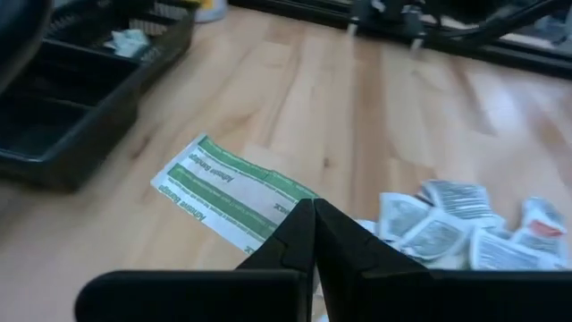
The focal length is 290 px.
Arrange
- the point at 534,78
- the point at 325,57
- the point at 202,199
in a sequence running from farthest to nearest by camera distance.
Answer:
the point at 534,78, the point at 325,57, the point at 202,199

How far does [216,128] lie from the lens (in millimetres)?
270

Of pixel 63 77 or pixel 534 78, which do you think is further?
pixel 534 78

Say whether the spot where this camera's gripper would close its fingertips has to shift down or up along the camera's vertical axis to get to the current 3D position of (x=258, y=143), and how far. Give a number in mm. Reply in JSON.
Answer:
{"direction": "up", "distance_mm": 37}

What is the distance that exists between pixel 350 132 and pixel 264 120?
8.8cm

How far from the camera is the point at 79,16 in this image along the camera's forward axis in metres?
0.305

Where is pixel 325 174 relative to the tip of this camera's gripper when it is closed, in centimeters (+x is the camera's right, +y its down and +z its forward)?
(2.2, -0.9, 14.0)

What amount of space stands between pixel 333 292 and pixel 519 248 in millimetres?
195

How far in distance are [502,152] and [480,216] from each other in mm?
127

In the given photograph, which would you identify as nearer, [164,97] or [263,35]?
[164,97]

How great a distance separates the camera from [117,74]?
23.2 centimetres

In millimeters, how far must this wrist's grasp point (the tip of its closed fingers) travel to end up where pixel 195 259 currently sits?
108

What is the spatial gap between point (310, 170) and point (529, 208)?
190mm

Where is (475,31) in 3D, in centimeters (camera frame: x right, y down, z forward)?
(29.9, -21.0, 45.6)

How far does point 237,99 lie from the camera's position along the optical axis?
12.06 inches

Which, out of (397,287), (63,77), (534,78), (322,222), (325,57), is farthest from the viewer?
(534,78)

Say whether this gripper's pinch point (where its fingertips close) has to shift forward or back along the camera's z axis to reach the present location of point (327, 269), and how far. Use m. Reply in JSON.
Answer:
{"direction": "back", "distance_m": 0.027}

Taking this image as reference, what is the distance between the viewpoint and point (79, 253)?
17.5 cm

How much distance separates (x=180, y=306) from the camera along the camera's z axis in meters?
0.036

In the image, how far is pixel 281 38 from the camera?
42.8cm

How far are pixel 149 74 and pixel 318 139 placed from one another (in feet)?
0.577

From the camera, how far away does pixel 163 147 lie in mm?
245

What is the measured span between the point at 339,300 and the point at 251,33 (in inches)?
16.61

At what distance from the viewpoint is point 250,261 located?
0.062 m

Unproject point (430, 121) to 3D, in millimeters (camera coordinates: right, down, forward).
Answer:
(163, -48, 329)

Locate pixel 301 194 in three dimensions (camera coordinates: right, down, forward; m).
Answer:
(0.011, 0.025, 0.230)

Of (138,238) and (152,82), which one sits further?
(152,82)
